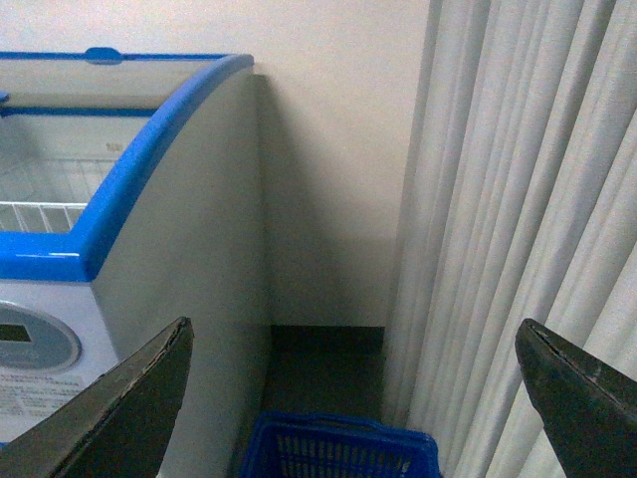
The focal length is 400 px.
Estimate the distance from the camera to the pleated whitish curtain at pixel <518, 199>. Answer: 38.5 cm
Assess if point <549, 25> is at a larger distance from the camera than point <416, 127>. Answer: No
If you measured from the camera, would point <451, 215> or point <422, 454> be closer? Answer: Point <451, 215>
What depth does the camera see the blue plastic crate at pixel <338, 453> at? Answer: 73.6 cm
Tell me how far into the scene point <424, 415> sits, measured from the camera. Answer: 68.1 cm
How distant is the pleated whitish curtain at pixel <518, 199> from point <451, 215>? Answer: 17.6 cm
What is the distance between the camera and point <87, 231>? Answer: 27.4 cm
